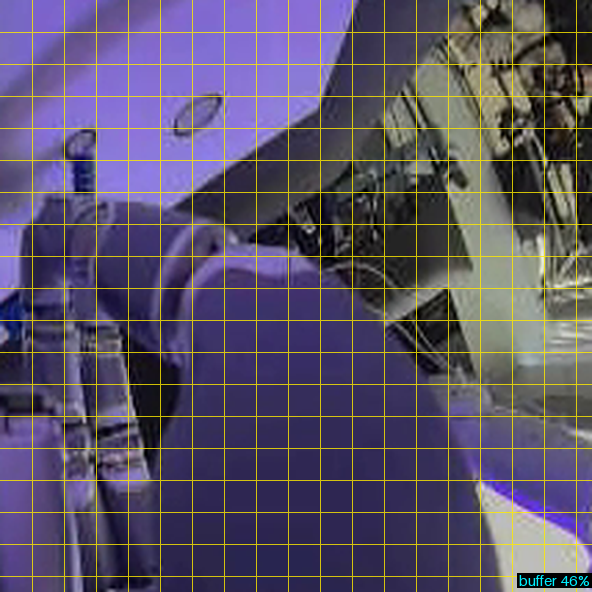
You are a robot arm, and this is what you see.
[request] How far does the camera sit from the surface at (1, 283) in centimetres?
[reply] It's about 13.3 cm away.
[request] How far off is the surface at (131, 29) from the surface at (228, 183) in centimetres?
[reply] Just about 20.3 cm.
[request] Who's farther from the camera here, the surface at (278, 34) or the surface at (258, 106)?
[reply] Farther: the surface at (258, 106)
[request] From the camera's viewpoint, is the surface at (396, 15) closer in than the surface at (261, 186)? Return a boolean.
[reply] true
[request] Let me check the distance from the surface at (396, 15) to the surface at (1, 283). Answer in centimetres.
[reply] 23.1 cm or so.
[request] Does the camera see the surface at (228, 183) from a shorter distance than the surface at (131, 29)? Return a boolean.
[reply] false
